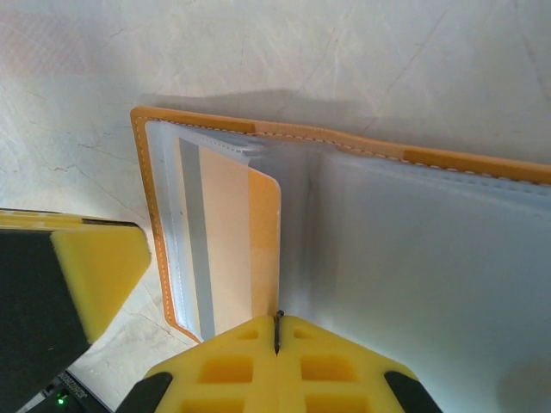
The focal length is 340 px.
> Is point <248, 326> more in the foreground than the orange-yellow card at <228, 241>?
yes
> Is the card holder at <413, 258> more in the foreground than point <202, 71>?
yes
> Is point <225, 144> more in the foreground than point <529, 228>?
no
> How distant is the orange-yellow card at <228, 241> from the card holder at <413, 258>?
5.3 cm
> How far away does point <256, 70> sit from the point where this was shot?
9.5 cm
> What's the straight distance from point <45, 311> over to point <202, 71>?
8.3 cm
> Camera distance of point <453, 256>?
7.5 cm
